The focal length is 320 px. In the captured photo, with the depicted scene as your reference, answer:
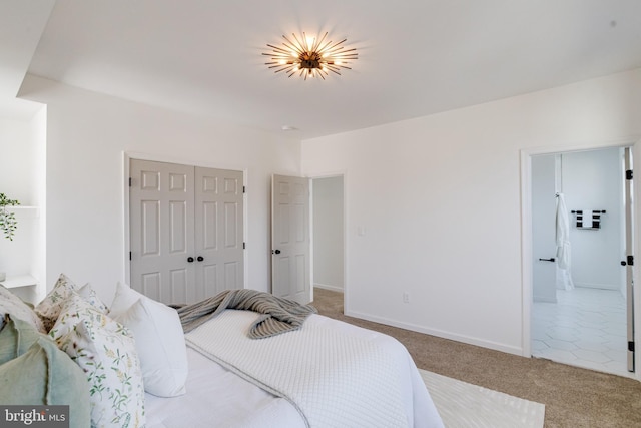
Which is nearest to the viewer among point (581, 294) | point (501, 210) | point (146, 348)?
point (146, 348)

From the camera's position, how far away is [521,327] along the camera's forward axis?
10.3 feet

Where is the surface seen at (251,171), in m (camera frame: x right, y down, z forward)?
(-0.92, -0.56, 4.29)

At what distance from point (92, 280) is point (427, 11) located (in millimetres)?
3406

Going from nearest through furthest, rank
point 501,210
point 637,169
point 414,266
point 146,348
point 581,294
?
point 146,348 → point 637,169 → point 501,210 → point 414,266 → point 581,294

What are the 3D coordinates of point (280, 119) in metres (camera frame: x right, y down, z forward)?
(-0.48, -1.15, 3.90)

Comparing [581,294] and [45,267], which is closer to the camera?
[45,267]

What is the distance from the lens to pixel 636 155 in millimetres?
2635

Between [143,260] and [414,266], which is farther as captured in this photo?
[414,266]

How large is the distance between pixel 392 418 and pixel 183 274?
2.82m

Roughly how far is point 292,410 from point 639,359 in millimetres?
3079

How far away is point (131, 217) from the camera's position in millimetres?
3184

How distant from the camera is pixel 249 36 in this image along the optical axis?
2.09 meters

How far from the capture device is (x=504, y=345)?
3.23 m

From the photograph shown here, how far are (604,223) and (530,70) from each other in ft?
16.7

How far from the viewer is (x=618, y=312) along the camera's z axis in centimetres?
448

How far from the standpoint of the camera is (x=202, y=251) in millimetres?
3770

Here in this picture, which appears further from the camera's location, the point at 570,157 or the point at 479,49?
the point at 570,157

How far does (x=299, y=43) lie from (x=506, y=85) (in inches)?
77.3

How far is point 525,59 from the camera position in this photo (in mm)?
2418

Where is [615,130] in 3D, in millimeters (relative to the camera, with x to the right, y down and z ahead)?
(2504, -706, 2719)

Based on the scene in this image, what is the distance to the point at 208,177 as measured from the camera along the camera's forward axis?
150 inches

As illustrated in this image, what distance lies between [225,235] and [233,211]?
313 mm
